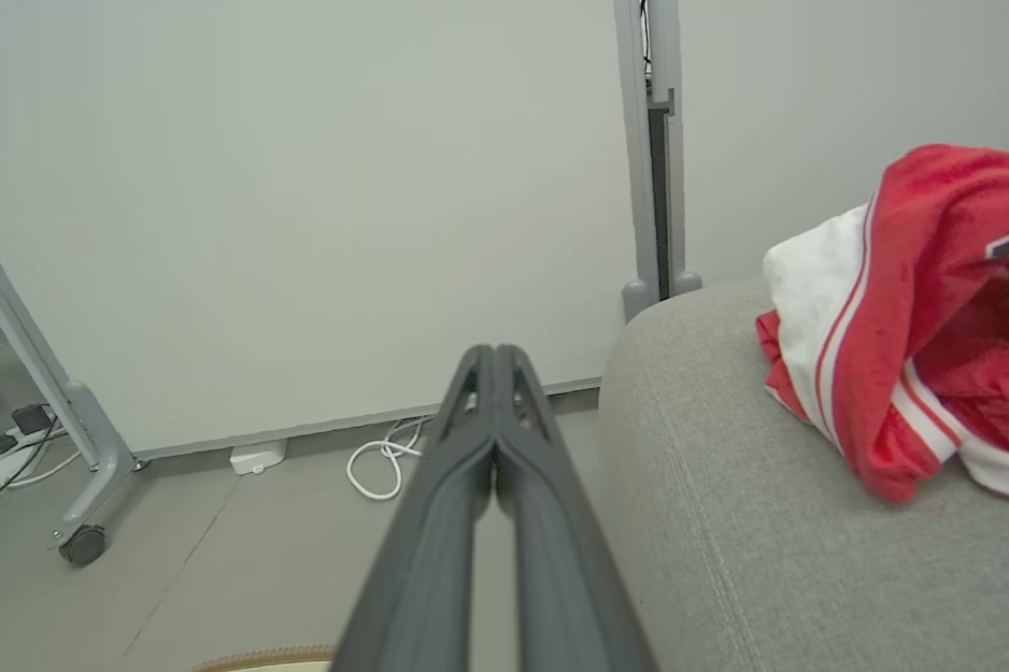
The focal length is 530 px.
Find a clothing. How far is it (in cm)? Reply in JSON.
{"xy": [980, 322], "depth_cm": 23.7}
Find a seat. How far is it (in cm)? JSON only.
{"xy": [782, 553], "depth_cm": 24.5}
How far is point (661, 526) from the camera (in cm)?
31.6
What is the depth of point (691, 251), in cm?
76.8
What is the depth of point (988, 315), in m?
0.237
